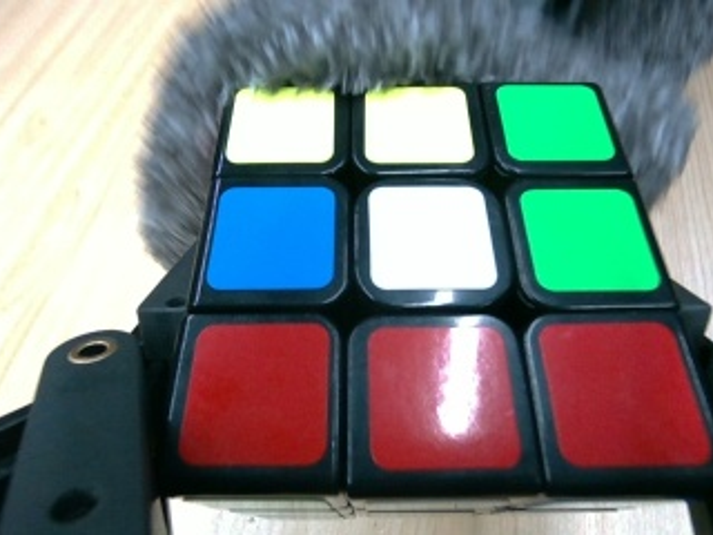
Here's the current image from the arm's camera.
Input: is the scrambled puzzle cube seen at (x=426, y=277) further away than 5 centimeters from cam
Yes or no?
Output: yes
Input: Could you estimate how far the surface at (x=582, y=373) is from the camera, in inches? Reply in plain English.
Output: The surface at (x=582, y=373) lies at roughly 2.5 inches from the camera.
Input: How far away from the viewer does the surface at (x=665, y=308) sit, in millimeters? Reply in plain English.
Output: The distance from the camera to the surface at (x=665, y=308) is 68 millimeters.
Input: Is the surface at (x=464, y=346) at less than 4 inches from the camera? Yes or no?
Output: yes
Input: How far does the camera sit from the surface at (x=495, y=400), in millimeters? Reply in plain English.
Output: Seen from the camera, the surface at (x=495, y=400) lies at a depth of 62 millimeters.
